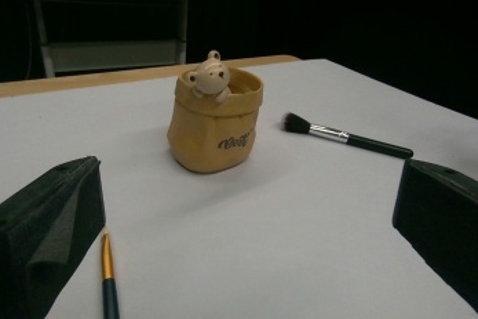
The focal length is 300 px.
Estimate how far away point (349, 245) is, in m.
0.226
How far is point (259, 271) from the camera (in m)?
0.197
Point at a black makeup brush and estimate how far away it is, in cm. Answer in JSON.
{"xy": [296, 124], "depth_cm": 35.6}
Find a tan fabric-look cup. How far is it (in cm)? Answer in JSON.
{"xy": [211, 129], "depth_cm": 24.9}
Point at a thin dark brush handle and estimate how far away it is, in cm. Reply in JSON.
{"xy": [369, 144], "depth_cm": 34.6}
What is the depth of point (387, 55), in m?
1.087
